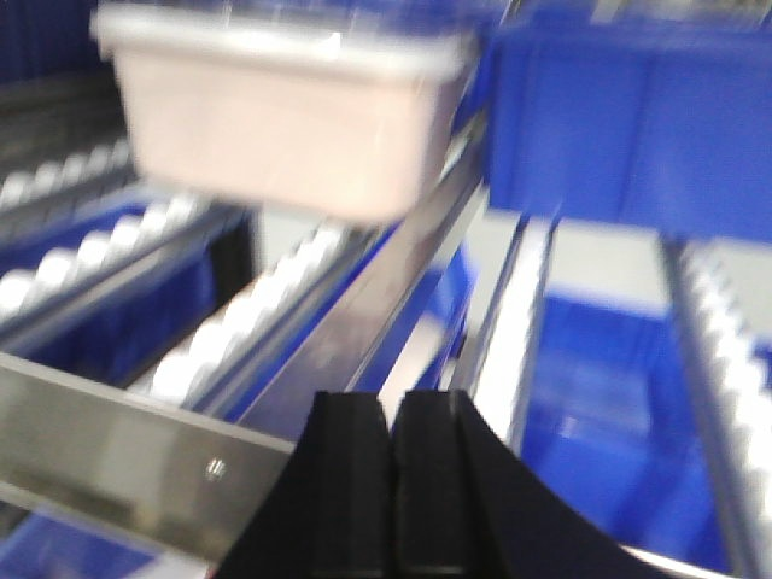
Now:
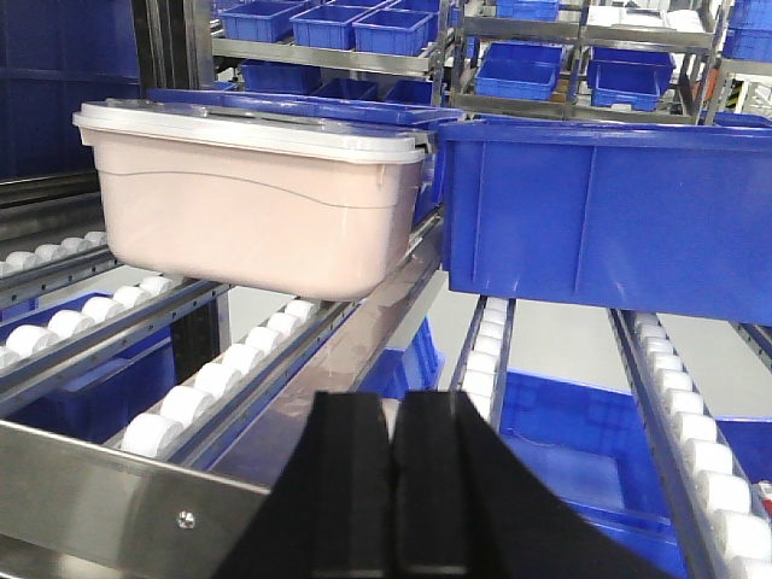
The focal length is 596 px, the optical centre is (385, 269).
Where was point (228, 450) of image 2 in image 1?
[257, 400]
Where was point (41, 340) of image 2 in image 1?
[71, 272]
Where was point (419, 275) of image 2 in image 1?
[454, 199]
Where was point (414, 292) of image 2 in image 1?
[450, 217]
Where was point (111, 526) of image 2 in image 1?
[142, 470]
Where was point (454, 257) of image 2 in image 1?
[493, 176]
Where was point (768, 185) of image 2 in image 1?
out of view
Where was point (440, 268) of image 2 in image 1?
[479, 186]
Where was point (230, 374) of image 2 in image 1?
[259, 311]
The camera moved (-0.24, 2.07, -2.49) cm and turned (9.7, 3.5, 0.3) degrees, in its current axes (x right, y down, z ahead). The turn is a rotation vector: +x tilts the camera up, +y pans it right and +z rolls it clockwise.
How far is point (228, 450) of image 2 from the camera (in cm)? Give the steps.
In image 1: (257, 400)
Lens distortion: small
Corrected for the turn = (257, 400) rotated by (-9.7, -3.5, -0.3) degrees = (211, 515)
Parallax in y = 515 - 450 = 65 px
Pixels from centre = 515 - 269 = 246 px
Depth = (focal length * move down - pixels from centre * move ahead) / parallax = (596 * 2.07 - 246 * (-2.49)) / 65 = (1233.72 - (-612.54)) / 65 = 1846.26 / 65 = 28.4 cm
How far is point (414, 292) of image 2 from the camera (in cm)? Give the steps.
In image 1: (450, 217)
Lens distortion: small
Corrected for the turn = (450, 217) rotated by (-9.7, -3.5, -0.3) degrees = (413, 318)
Parallax in y = 318 - 292 = 26 px
Pixels from centre = 318 - 269 = 49 px
Depth = (focal length * move down - pixels from centre * move ahead) / parallax = (596 * 2.07 - 49 * (-2.49)) / 26 = (1233.72 - (-122.01)) / 26 = 1355.73 / 26 = 52.1 cm
